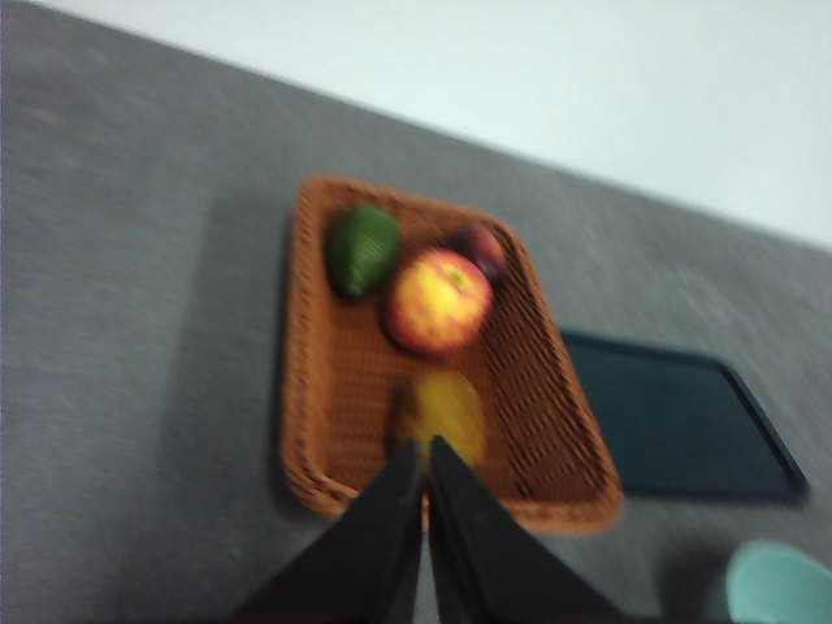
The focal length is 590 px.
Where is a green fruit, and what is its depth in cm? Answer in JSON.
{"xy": [362, 243], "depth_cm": 42.3}
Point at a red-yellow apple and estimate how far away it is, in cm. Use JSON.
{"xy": [440, 298], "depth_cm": 39.1}
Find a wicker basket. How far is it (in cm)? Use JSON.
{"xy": [550, 471], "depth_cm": 37.3}
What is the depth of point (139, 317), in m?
0.379
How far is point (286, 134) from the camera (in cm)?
61.4
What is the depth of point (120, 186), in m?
0.461
